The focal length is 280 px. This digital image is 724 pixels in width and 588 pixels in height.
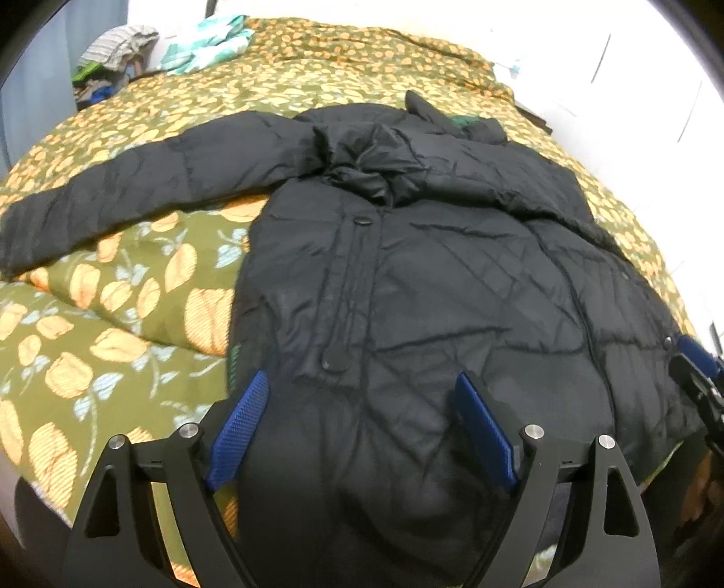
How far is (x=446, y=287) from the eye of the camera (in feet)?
0.550

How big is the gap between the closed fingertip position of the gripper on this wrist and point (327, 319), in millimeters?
34

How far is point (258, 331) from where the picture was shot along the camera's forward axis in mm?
134

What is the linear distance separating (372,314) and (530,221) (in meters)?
0.213

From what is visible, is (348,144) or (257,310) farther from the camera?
(348,144)

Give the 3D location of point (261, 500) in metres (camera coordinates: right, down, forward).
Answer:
(-0.039, 0.080, 0.086)

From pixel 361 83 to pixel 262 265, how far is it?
0.782 m

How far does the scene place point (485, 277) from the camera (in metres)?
0.178

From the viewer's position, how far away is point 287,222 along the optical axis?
18.4cm

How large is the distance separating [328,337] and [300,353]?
17 millimetres

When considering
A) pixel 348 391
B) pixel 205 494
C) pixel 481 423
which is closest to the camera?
pixel 205 494

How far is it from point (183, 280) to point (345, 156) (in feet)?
0.570

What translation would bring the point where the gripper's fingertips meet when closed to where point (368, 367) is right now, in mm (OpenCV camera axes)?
(5, -3, 4)

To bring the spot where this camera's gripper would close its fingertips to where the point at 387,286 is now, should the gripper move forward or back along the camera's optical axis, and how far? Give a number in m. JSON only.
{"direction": "forward", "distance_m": 0.033}

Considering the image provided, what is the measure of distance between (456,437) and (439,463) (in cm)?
1.5

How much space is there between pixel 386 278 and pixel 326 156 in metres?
0.151

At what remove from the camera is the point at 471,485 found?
9.8 cm

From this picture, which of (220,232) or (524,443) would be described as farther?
(220,232)

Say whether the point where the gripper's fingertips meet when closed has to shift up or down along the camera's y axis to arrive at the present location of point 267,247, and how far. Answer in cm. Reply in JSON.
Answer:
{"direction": "up", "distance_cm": 7.0}

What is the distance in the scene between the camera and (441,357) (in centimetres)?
13.9

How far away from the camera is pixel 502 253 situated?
196 mm

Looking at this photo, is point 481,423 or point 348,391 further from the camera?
point 348,391

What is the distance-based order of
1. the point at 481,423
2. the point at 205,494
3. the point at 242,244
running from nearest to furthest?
the point at 205,494 → the point at 481,423 → the point at 242,244

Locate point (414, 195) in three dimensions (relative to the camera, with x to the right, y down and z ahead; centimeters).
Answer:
(4.9, -9.3, 22.5)

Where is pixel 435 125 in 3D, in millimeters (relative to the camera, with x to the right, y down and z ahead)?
(119, -273, 355)

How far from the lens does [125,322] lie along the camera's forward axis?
14.3cm

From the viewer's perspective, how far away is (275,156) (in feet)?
0.738
